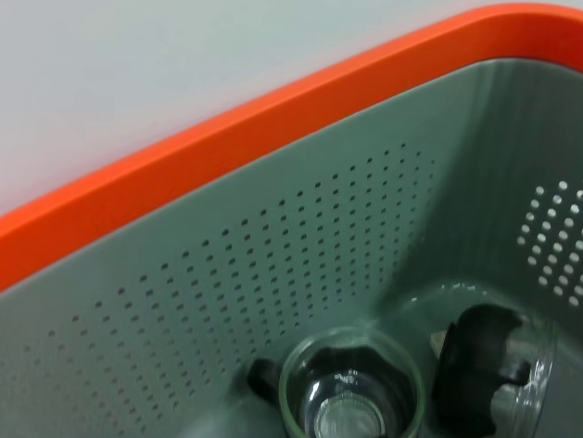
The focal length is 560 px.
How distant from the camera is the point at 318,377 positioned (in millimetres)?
322

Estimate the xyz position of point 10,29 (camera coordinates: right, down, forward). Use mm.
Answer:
(-84, -57, 171)

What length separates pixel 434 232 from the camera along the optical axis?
34.8 cm

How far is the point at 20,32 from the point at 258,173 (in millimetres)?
103

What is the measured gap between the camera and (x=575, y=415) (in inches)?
12.60

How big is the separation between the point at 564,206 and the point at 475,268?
8.2 cm

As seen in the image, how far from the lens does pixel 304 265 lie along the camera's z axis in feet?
0.983

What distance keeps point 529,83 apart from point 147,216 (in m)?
0.195

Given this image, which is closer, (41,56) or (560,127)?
(41,56)

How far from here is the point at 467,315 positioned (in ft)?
0.972

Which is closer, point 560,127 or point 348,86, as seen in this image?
point 348,86

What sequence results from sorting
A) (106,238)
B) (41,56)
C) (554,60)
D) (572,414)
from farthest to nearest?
1. (572,414)
2. (554,60)
3. (106,238)
4. (41,56)

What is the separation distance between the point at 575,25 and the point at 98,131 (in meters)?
0.212

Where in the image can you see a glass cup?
(350, 394)

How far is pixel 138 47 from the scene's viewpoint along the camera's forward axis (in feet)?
0.639

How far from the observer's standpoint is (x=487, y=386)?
269 mm

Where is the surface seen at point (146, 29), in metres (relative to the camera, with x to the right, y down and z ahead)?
(-0.049, -0.064, 0.193)

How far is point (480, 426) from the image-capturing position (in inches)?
10.97
